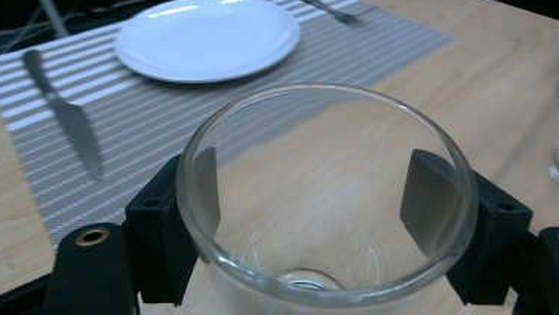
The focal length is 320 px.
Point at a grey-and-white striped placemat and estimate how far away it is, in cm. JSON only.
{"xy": [147, 112], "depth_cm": 29.0}
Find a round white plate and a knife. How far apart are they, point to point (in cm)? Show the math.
Round white plate: pixel (211, 37), depth: about 37.5 cm
Knife: pixel (73, 119), depth: about 28.0 cm
Difference across the image: about 14.7 cm
Depth difference = 37.5 - 28.0 = 9.5 cm
Straight-line distance = sqrt(difference across the image^2 + depth difference^2) = sqrt(14.7^2 + 9.5^2) = 17.5 cm
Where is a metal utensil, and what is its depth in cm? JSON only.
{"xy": [343, 17], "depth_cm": 42.3}
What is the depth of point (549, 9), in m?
0.482
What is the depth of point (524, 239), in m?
0.070
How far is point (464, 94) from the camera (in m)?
0.311
